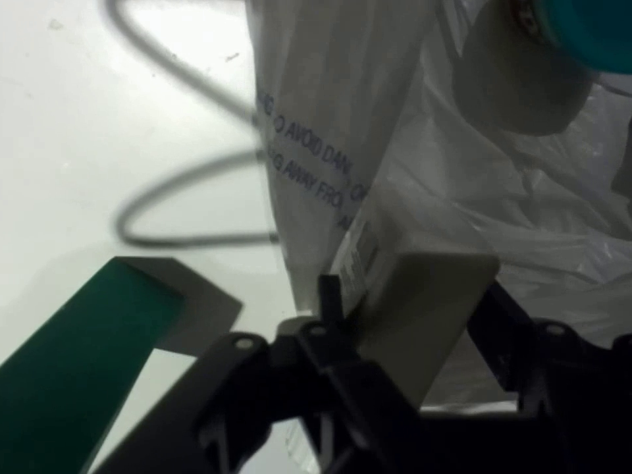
distant one of the point at (89, 332), the point at (61, 298):
The point at (61, 298)
the point at (2, 230)/the point at (264, 18) farther from lens:
The point at (2, 230)
spatial distance the point at (89, 332) to the point at (589, 57):
16.6 centimeters
the point at (264, 18) to the point at (283, 56) straight line:
1.4 centimeters
farther from viewpoint the point at (283, 56) vs the point at (589, 57):
The point at (283, 56)
camera range to the point at (76, 451):
12.4 centimeters
